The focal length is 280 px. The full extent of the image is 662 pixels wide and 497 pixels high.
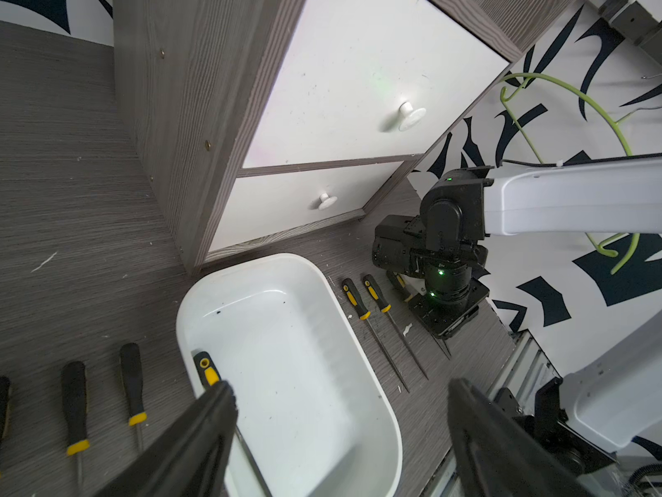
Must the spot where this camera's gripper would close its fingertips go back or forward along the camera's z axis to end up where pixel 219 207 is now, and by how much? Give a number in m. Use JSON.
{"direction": "forward", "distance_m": 0.139}

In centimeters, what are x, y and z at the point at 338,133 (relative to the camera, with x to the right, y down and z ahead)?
(0.7, -9.5, 24.0)

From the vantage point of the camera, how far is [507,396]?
482 mm

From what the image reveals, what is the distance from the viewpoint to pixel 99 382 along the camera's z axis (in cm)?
24.4

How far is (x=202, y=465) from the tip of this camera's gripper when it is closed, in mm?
43

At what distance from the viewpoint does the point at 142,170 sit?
355 mm

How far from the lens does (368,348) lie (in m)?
0.40

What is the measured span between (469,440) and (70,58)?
1.910 feet

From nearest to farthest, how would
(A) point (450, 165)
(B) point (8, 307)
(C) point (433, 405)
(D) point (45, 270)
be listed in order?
(B) point (8, 307)
(D) point (45, 270)
(C) point (433, 405)
(A) point (450, 165)

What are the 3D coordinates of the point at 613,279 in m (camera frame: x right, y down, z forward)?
(0.541, 0.056, 0.521)

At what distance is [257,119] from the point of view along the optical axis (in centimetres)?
17.6

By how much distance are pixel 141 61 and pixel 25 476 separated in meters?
0.33

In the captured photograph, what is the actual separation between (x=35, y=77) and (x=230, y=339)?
0.39 meters

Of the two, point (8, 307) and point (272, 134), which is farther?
point (8, 307)

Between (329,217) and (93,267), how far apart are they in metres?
0.29

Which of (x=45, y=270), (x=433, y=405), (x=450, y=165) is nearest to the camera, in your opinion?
(x=45, y=270)

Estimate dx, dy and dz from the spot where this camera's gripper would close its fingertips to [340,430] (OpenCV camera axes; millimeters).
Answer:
(9, 145, 223)

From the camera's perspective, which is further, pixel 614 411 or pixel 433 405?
pixel 433 405

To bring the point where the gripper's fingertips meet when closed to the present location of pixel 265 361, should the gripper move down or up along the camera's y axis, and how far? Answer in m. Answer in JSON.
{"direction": "down", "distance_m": 0.069}

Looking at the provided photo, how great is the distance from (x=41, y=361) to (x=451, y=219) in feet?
1.22

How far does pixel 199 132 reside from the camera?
215 mm

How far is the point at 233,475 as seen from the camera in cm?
25.2

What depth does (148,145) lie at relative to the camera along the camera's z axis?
0.32 meters

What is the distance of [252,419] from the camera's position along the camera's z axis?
0.923ft

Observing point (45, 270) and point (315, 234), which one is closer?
point (45, 270)

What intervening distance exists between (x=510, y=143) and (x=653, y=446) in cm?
61.5

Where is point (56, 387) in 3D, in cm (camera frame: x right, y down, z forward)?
(-21.9, 10.3, 23.0)
